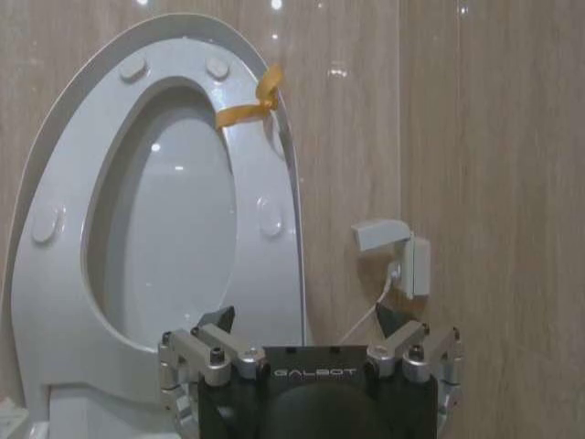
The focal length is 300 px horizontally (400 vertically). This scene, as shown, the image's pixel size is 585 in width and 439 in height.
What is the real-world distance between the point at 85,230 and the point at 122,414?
7.89 inches

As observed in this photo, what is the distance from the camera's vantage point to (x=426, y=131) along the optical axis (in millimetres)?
633

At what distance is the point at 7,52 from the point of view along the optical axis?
0.696m

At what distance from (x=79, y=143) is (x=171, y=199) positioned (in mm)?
136

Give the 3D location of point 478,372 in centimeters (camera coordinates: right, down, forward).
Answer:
(27.4, 17.3, 43.9)

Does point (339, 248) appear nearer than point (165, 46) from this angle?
No

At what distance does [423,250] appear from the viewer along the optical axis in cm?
62.2

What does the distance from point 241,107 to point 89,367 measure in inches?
13.10

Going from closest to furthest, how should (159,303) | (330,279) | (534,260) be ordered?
(534,260) → (159,303) → (330,279)

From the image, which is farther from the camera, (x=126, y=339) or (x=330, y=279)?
(x=330, y=279)

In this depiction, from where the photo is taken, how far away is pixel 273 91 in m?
0.418

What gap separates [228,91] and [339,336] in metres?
0.482

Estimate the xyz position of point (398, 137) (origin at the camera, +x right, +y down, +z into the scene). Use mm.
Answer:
(252, -150, 725)

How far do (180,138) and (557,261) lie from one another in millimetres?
515

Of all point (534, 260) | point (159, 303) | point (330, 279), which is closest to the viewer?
point (534, 260)

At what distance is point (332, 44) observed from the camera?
739 millimetres

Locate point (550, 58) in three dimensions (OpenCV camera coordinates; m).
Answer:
(0.296, -0.139, 0.343)

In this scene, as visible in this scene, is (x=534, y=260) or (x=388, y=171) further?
(x=388, y=171)

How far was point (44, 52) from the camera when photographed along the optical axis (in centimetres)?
70.3

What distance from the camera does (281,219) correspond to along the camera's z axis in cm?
39.3

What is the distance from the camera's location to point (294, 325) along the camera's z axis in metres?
0.382

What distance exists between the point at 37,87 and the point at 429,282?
0.957 metres

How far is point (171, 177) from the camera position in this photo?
46.6 centimetres
